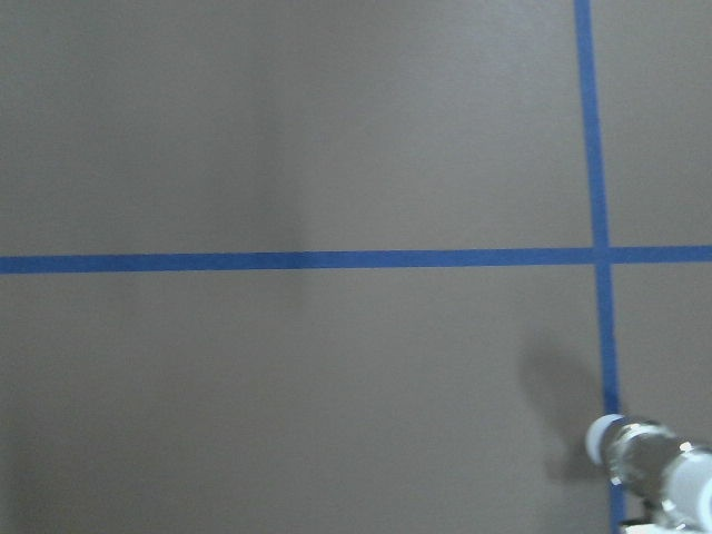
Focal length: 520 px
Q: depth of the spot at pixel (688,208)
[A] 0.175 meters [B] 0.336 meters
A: B
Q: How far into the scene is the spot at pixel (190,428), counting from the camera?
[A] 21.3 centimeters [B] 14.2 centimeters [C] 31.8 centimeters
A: C
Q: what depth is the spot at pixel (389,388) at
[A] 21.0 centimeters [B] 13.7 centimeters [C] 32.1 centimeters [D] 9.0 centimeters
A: C
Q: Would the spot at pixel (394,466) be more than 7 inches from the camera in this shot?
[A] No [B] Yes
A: B
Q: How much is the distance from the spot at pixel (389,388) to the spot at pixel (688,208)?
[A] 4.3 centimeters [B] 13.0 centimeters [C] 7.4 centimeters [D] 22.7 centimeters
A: D
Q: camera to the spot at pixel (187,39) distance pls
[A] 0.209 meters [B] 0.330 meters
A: B
